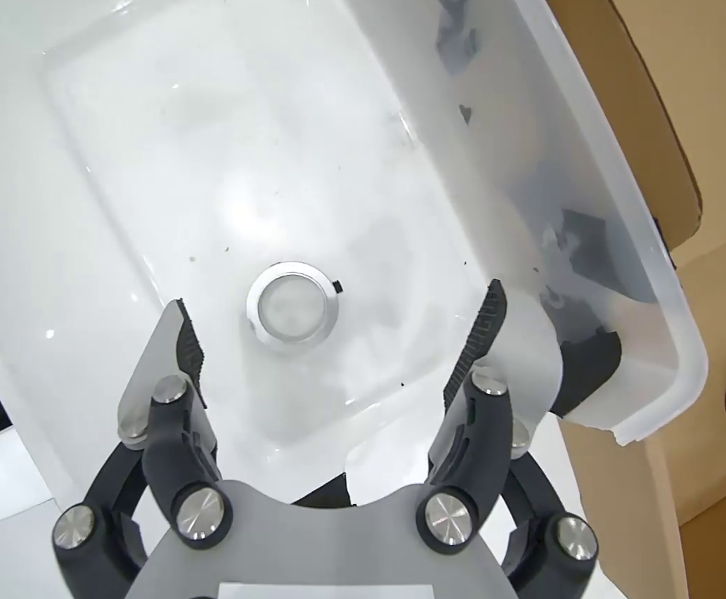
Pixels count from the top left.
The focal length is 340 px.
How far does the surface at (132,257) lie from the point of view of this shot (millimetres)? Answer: 180
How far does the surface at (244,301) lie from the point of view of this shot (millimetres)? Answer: 188
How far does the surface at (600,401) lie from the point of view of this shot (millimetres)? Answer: 130
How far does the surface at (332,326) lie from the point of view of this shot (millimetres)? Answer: 195
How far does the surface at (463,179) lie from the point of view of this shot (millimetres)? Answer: 182
